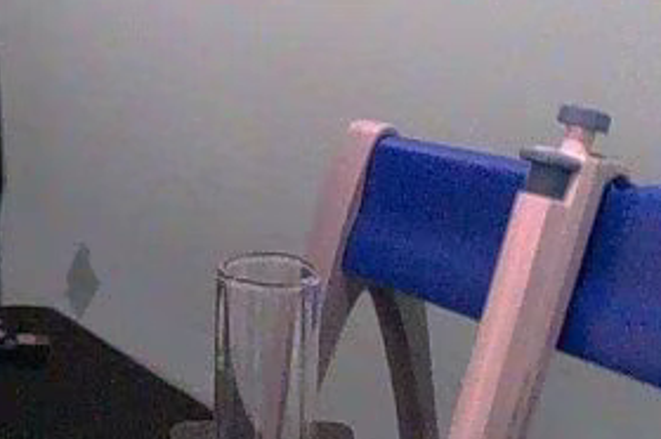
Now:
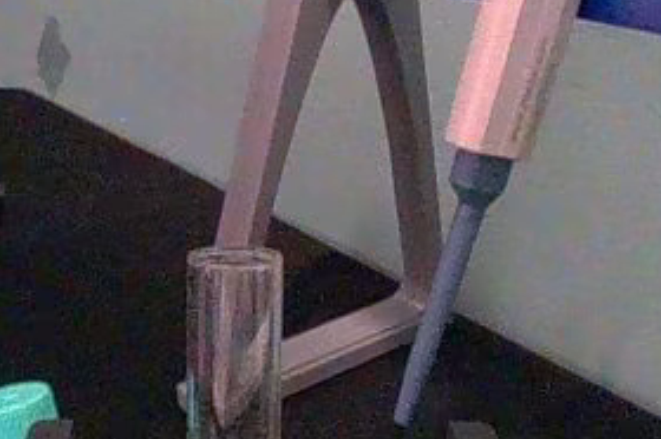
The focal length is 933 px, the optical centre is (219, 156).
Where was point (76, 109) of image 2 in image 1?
[103, 335]
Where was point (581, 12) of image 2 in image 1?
[559, 346]
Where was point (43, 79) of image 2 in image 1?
[72, 300]
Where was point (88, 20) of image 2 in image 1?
[118, 257]
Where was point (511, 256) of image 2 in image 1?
out of view
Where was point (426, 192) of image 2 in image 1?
out of view
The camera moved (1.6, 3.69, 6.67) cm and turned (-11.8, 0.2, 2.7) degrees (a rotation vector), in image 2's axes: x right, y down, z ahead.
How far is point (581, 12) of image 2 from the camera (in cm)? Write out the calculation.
Same point in image 1: (559, 346)
Lens distortion: small
Corrected for the turn = (559, 346) rotated by (11.8, -0.2, -2.7) degrees = (553, 136)
Parallax in y = 136 - 12 = 124 px
Pixels from centre = 136 - 156 = -20 px
Depth = (focal length · move down - pixels from centre · move ahead) / parallax = (933 · 3.69 - (-20) · 6.67) / 124 = (3442.77 - (-133.4)) / 124 = 3576.17 / 124 = 28.8 cm
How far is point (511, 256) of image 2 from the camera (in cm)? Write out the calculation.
Same point in image 1: out of view, so can't triangulate
Estimated depth ≈ 47.9 cm
